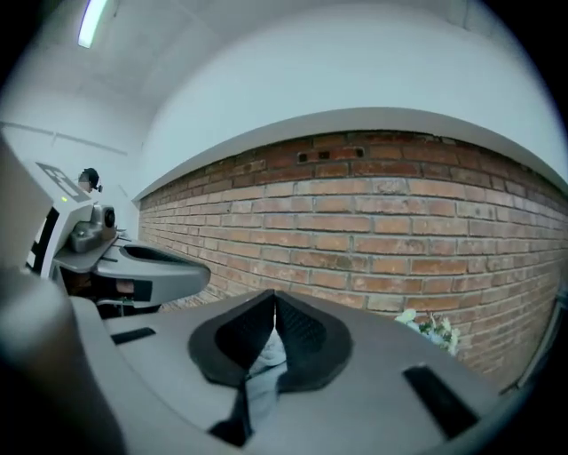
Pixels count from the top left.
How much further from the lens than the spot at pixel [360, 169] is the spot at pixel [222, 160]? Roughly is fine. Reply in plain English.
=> 253 millimeters, approximately.
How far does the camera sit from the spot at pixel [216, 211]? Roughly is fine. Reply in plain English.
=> Depth: 603 millimeters.
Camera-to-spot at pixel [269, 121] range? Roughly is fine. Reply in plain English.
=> Close to 339 millimeters.
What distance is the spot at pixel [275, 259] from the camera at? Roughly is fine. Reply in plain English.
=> Approximately 458 millimeters.
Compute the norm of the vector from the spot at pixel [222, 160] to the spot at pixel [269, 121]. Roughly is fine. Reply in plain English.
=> Close to 374 millimeters.
